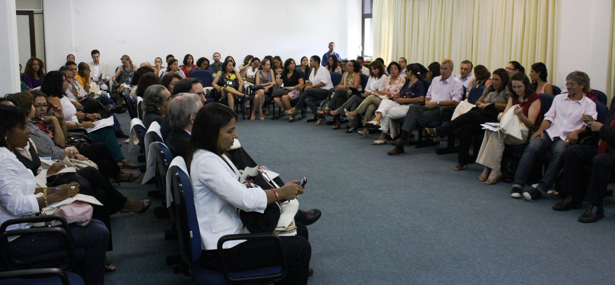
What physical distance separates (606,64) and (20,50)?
12570 mm

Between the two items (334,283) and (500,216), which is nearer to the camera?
(334,283)

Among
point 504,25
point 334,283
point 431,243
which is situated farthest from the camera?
point 504,25

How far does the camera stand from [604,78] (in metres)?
5.28

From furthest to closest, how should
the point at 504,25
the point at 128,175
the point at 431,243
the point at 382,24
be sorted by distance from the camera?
the point at 382,24
the point at 504,25
the point at 128,175
the point at 431,243

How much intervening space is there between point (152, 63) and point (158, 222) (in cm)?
1020

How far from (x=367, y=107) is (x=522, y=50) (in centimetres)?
263

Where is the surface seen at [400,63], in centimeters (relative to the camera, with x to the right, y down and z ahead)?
(177, -150, 891)

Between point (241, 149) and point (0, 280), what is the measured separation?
176 centimetres

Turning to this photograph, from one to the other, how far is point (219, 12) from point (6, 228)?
1219cm

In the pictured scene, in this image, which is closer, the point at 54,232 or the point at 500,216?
the point at 54,232

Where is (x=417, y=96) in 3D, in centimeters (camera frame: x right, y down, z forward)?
(157, -65, 670)

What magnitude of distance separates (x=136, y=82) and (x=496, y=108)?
15.8 ft

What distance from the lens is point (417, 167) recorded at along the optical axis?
5289 millimetres

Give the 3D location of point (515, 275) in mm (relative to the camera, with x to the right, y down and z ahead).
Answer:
(1196, 766, 2689)

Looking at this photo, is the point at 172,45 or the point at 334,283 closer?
the point at 334,283

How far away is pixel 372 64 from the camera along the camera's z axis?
7.75 m

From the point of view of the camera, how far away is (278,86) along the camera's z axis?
30.7 feet

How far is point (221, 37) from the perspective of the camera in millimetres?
13586

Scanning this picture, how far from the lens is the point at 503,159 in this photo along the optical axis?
472cm

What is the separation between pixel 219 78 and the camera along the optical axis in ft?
30.7

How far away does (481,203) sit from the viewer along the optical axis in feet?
13.1

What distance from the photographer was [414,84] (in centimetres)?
673
